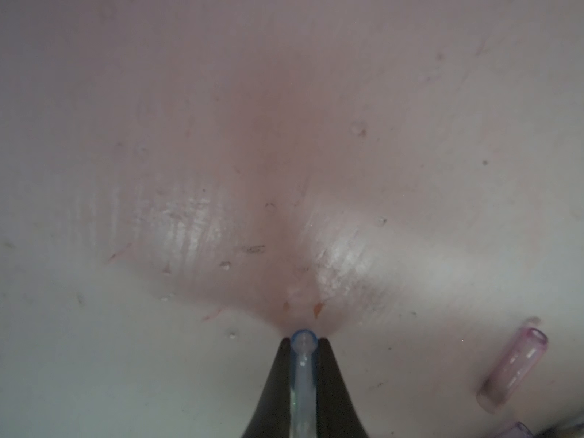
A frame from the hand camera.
Which of these two is further from the camera: point [404, 185], point [166, 424]?
(1) point [404, 185]
(2) point [166, 424]
Answer: (2)
depth from camera for point [42, 180]
(1) 4 centimeters
(2) 7 centimeters
Answer: (2)
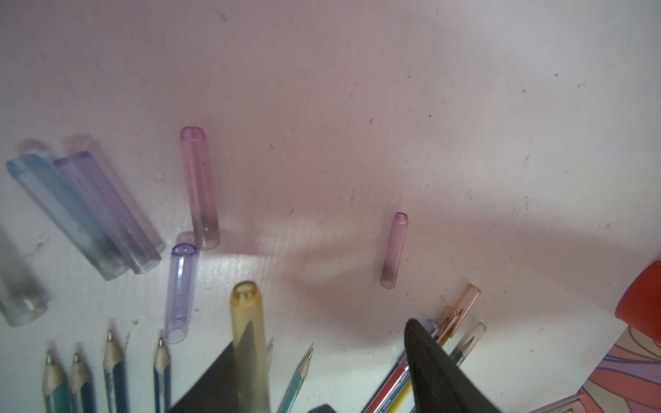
Which of these two is further from the camera: point [449, 262], point [88, 244]?
(1) point [449, 262]
(2) point [88, 244]
Answer: (1)
depth from camera for point [194, 159]
(1) 5 centimeters
(2) 9 centimeters
Answer: (2)
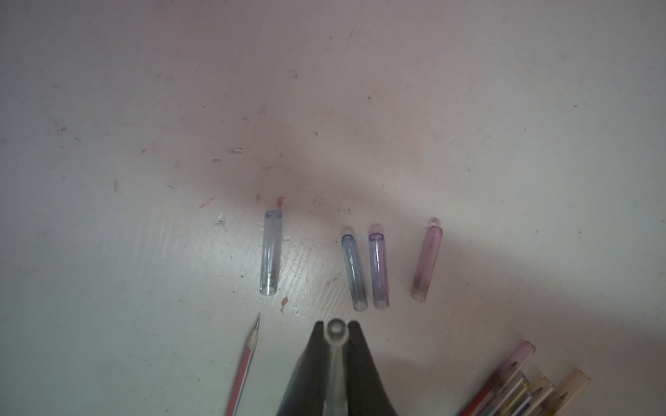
depth from camera for point [590, 147]
(1) 15 centimeters
(2) 29 centimeters
(3) 56 centimeters
(4) 106 centimeters
Answer: (1)
